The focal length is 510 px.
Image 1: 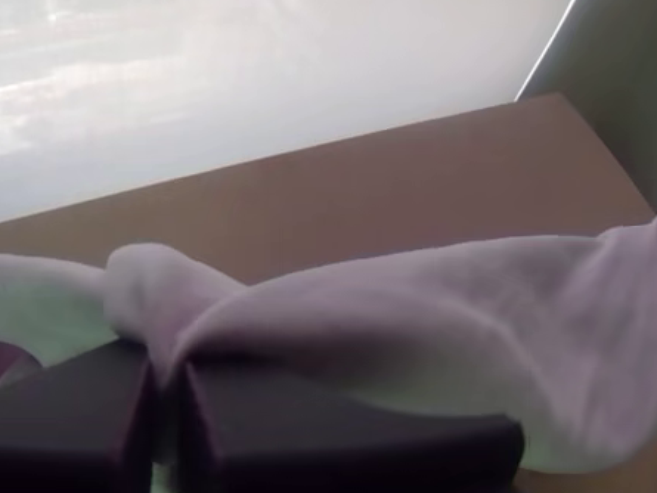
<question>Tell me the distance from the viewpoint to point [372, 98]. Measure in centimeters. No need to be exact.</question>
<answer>92</answer>
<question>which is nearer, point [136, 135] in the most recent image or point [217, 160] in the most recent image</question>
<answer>point [136, 135] in the most recent image</answer>
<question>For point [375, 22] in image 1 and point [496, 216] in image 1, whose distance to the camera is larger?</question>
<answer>point [375, 22] in image 1</answer>
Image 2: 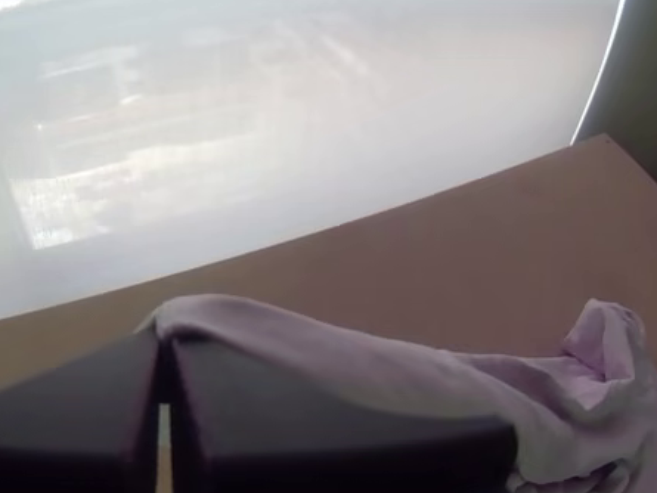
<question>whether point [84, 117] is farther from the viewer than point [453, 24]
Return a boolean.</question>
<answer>false</answer>
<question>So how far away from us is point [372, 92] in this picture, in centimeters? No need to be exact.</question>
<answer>78</answer>
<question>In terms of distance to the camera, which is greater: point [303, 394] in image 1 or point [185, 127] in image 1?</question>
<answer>point [185, 127] in image 1</answer>
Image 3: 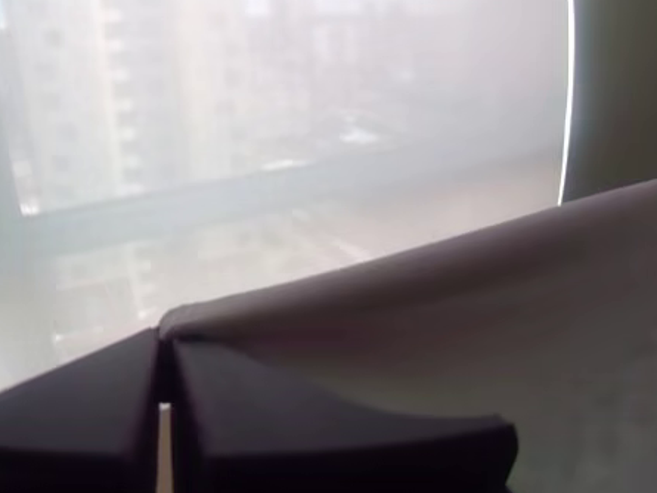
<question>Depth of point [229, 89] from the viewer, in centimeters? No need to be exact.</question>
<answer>75</answer>
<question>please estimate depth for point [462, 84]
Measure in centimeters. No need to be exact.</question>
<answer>98</answer>
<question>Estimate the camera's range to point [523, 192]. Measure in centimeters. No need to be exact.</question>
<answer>119</answer>
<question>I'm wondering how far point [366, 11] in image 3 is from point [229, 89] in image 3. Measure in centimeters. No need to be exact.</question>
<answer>29</answer>
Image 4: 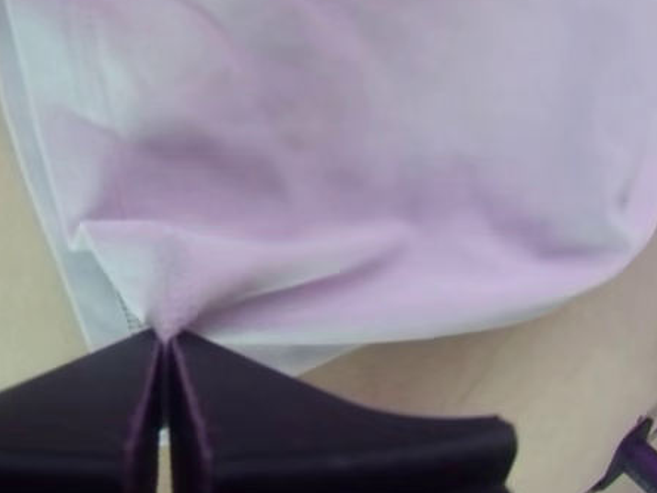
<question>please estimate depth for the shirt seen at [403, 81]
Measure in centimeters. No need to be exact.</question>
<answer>14</answer>
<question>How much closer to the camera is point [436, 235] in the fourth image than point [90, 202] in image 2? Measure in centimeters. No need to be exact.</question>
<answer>50</answer>
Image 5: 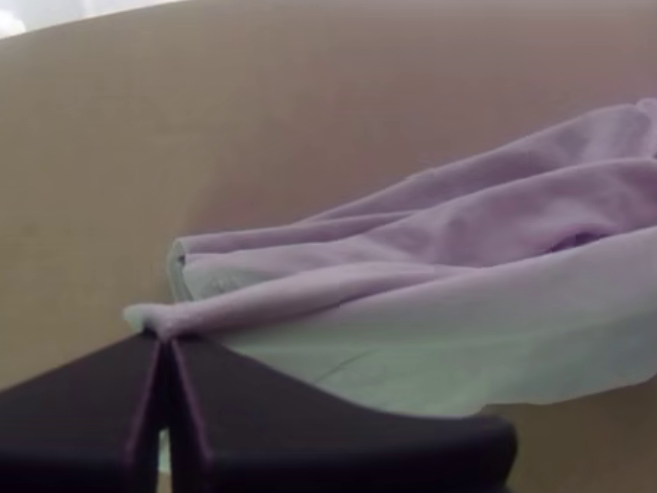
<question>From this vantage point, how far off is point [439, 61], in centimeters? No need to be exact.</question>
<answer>41</answer>
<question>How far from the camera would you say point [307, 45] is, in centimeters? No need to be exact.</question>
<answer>39</answer>
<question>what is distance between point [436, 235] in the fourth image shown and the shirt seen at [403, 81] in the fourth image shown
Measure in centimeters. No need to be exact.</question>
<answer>5</answer>
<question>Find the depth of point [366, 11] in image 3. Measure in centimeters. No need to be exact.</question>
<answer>82</answer>
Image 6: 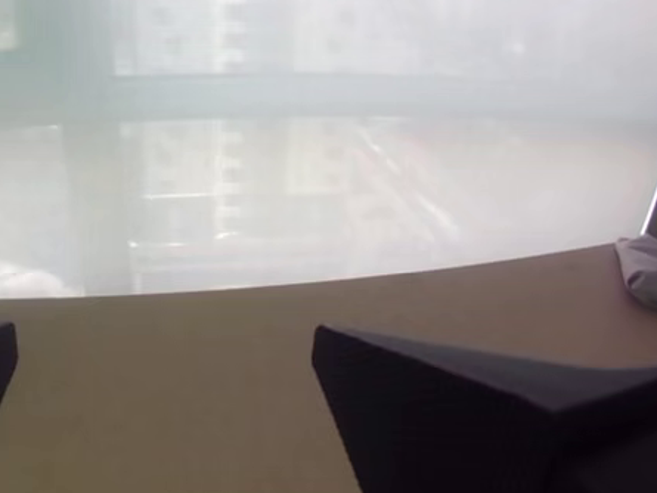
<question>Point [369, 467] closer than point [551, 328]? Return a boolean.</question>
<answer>true</answer>
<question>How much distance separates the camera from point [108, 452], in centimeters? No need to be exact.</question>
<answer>40</answer>
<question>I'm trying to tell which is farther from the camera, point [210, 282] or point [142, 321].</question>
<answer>point [210, 282]</answer>
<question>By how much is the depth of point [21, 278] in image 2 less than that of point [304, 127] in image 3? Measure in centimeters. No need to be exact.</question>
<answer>16</answer>
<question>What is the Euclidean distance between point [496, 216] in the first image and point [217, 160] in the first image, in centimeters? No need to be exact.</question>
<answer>47</answer>
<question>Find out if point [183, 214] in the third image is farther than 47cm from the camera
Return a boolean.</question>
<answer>true</answer>
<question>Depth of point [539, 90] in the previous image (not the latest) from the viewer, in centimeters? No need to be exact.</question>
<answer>42</answer>
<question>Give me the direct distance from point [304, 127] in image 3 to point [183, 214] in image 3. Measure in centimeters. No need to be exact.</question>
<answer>25</answer>
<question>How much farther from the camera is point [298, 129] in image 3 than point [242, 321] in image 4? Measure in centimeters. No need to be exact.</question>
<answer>71</answer>
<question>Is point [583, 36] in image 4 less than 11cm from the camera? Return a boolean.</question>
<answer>false</answer>
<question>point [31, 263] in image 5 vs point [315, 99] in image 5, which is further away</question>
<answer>point [315, 99] in image 5</answer>
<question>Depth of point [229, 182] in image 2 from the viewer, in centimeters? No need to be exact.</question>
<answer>76</answer>
